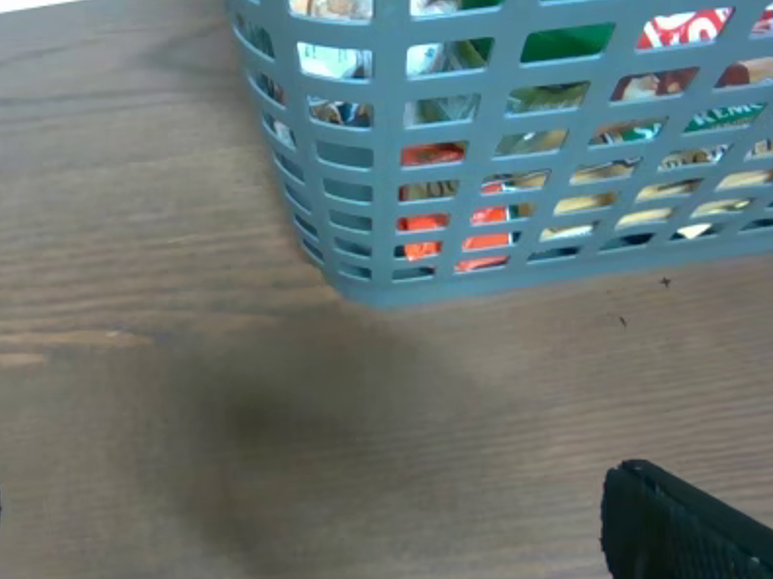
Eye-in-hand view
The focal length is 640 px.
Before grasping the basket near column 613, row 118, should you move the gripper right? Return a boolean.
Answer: true
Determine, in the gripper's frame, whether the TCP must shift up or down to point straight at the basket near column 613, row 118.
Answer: up
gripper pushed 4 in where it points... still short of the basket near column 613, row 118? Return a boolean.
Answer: true
